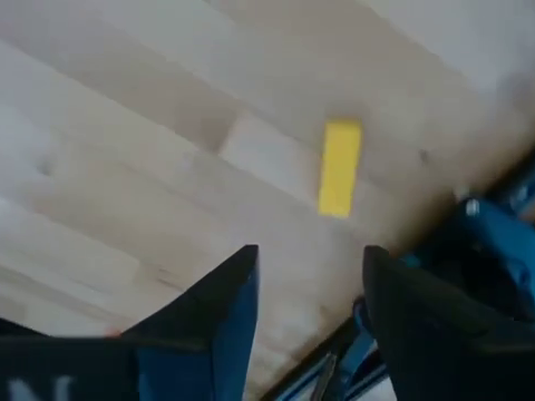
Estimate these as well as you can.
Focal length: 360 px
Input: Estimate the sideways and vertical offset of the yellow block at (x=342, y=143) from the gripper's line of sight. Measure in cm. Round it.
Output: 4 right and 0 up
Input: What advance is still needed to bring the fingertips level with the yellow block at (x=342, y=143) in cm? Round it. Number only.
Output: 17
